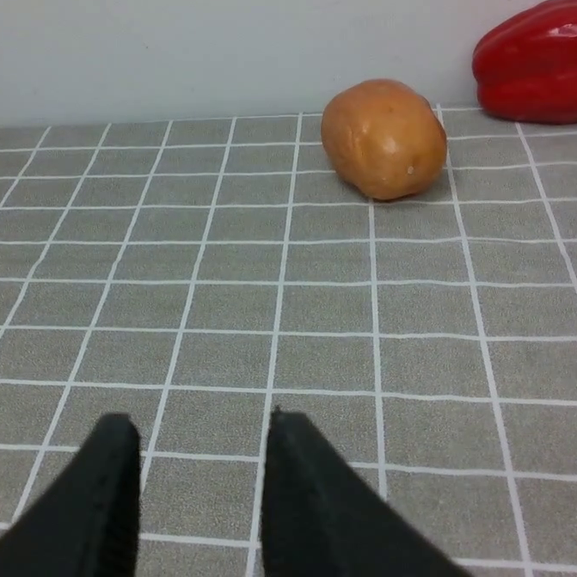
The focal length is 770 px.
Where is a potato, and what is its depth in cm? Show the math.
Location: (383, 138)
Opposite edges: (356, 85), (411, 194)
Size in pixels = sqrt((411 - 356)^2 + (194 - 85)^2) = 122 px
Physical size: about 7.3 cm
Depth = focal length * physical size / size in pixels = 770 * 7.3 / 122 = 46.1 cm
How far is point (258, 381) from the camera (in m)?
0.350
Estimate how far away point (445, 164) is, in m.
0.482
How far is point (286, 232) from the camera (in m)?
0.446
